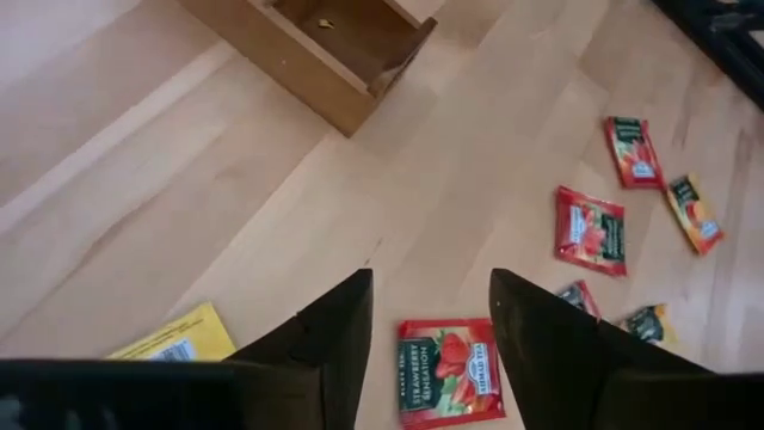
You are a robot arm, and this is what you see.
[request] sideways move needed to align with the red sachet at x=450, y=370?
[reply] I'd say 3.1 cm right.
[request] Before grasping, in my camera's picture, do I need to go up or down to point straight at the red sachet at x=450, y=370?
[reply] That's a move down.
